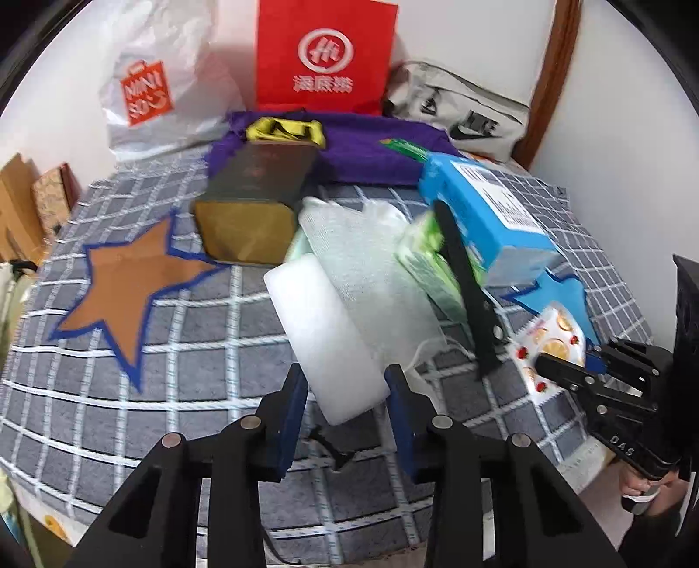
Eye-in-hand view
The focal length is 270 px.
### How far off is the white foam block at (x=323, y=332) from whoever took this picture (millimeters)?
124 millimeters.

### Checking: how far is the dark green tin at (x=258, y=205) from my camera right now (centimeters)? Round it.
16 centimeters.

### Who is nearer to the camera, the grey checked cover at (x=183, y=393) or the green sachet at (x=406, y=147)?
The grey checked cover.

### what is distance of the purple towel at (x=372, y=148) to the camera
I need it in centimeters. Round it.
36 centimeters.

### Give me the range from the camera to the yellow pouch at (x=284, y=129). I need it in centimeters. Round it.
32 centimeters.

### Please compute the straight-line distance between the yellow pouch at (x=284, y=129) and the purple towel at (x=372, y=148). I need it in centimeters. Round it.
14 centimeters.

